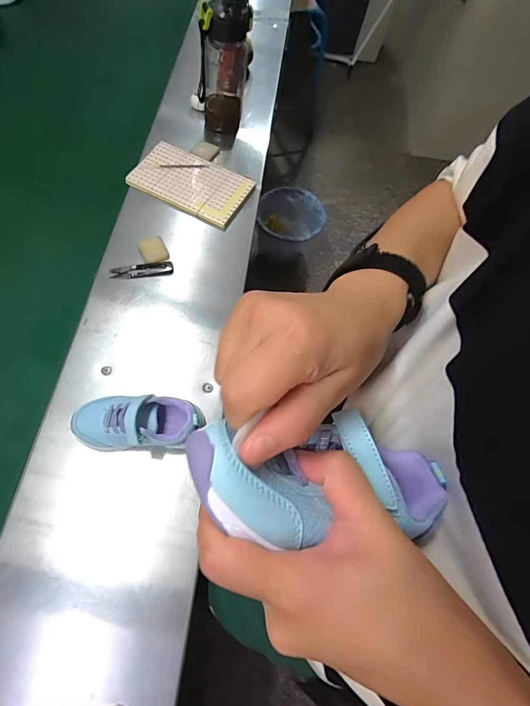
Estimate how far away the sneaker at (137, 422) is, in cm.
44.3
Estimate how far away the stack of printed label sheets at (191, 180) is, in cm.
64.1
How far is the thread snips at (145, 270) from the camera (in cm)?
57.1
